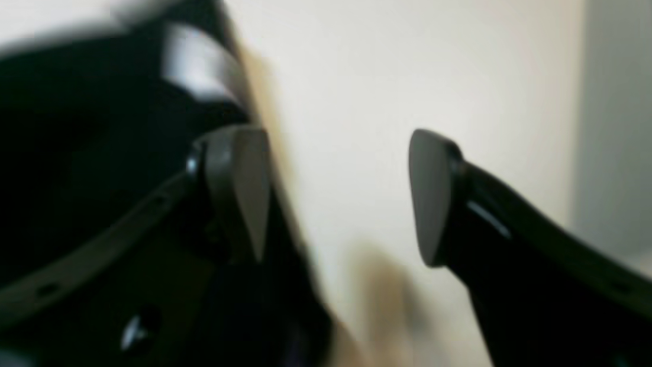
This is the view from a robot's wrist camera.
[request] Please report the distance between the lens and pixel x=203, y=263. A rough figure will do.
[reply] 9 centimetres
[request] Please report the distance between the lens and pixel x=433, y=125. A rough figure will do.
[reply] 20 centimetres
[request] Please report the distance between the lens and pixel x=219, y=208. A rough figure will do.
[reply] 8 centimetres
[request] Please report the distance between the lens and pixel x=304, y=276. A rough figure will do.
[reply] 17 centimetres
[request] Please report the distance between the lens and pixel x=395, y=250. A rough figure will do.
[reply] 18 centimetres
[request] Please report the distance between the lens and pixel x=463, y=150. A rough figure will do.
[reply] 20 centimetres
